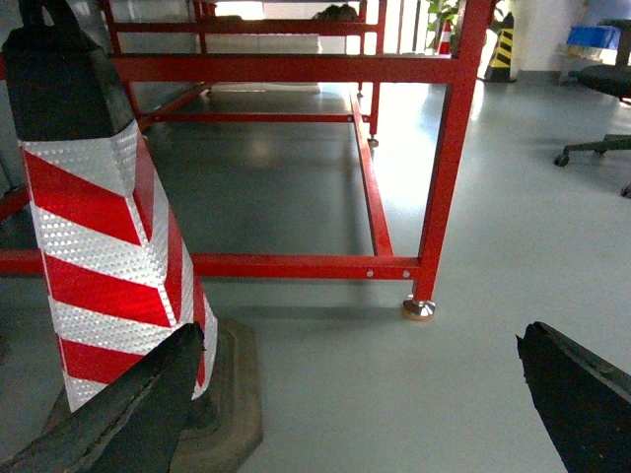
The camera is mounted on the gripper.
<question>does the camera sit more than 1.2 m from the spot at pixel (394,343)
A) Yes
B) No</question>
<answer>B) No</answer>
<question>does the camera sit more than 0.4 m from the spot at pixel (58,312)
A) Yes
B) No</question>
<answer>A) Yes</answer>
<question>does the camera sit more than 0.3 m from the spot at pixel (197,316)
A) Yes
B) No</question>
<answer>A) Yes</answer>
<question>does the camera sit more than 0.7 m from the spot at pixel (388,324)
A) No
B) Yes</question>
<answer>B) Yes</answer>
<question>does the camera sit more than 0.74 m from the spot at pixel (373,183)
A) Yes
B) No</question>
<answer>A) Yes</answer>
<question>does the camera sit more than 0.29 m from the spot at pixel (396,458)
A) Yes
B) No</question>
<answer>A) Yes</answer>
